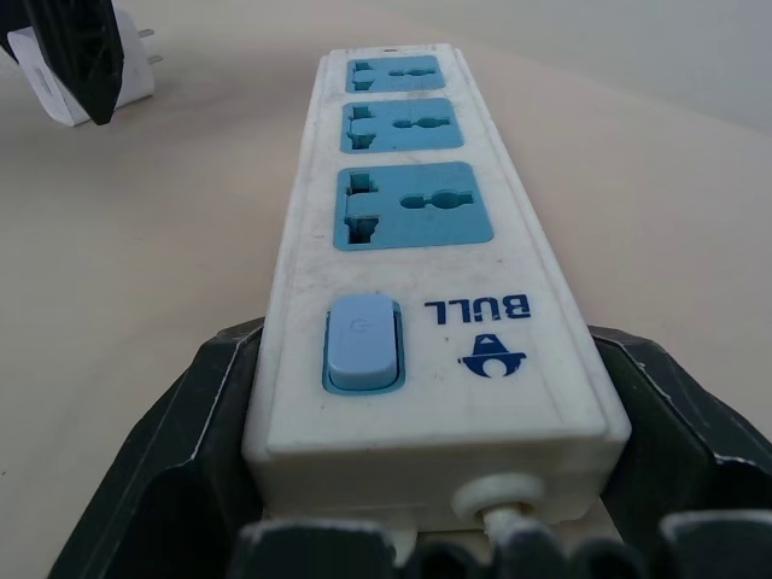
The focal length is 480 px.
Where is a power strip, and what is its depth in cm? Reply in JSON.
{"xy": [432, 391], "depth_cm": 6.9}
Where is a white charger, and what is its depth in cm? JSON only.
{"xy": [57, 101], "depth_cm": 21.8}
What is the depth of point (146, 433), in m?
0.061
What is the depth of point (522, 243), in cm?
9.2
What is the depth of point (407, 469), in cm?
6.6
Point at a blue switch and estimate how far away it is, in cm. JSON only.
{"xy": [363, 364], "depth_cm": 6.9}
